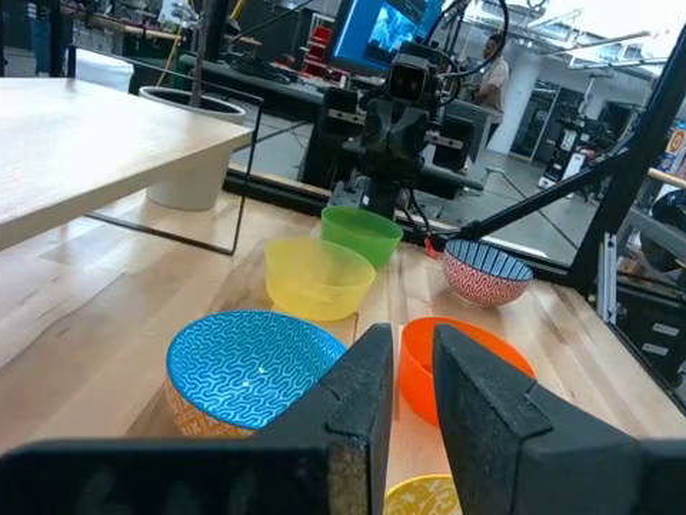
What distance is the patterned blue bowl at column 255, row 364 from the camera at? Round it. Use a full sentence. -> The camera sees the patterned blue bowl at column 255, row 364 at a depth of 30 cm.
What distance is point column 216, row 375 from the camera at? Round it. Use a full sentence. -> The camera sees point column 216, row 375 at a depth of 27 cm.
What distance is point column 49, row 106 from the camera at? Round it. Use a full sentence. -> The camera sees point column 49, row 106 at a depth of 36 cm.
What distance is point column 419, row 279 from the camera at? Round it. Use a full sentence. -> The camera sees point column 419, row 279 at a depth of 62 cm.
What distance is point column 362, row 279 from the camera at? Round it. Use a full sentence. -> The camera sees point column 362, row 279 at a depth of 51 cm.
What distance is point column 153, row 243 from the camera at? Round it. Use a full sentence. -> The camera sees point column 153, row 243 at a depth of 52 cm.
